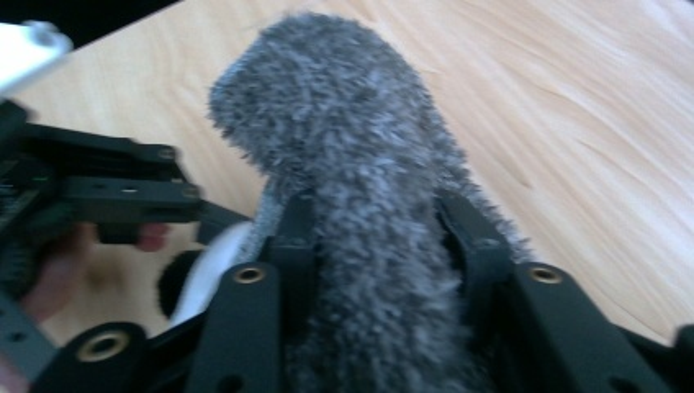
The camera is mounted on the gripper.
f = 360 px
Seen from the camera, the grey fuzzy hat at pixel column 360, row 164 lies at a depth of 86 mm.
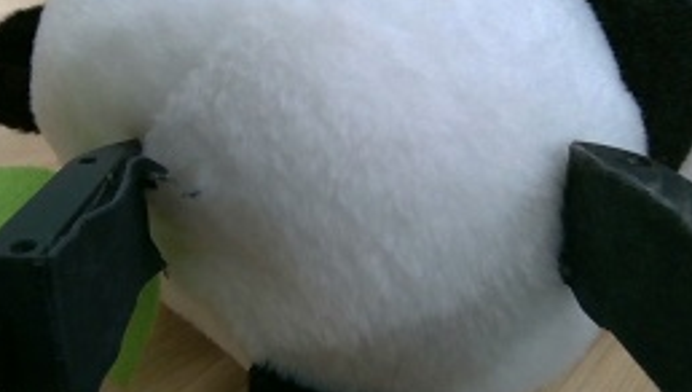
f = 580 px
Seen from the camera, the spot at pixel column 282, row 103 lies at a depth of 97 mm.
